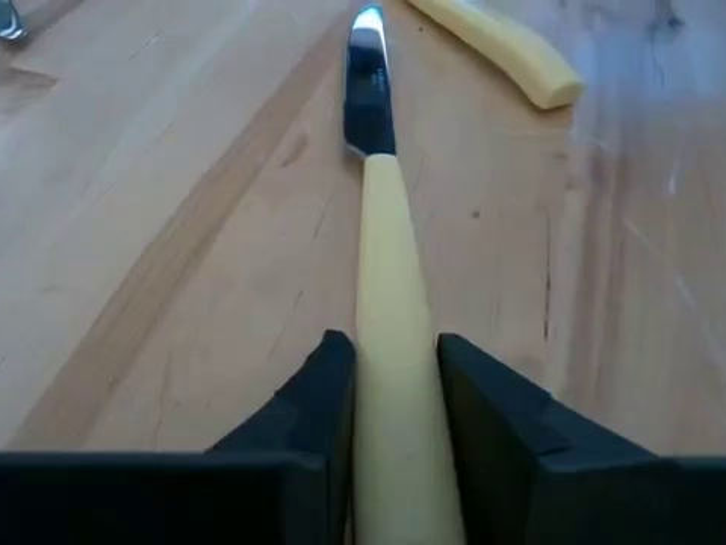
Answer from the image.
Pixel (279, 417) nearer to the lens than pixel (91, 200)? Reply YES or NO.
YES
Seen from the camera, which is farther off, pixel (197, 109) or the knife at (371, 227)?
Pixel (197, 109)
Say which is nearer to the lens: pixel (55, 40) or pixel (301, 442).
Pixel (301, 442)
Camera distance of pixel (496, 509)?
6.1 centimetres
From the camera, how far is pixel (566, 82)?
13.2 centimetres
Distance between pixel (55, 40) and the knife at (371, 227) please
13.3 centimetres
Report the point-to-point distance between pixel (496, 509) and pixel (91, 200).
10.6 centimetres
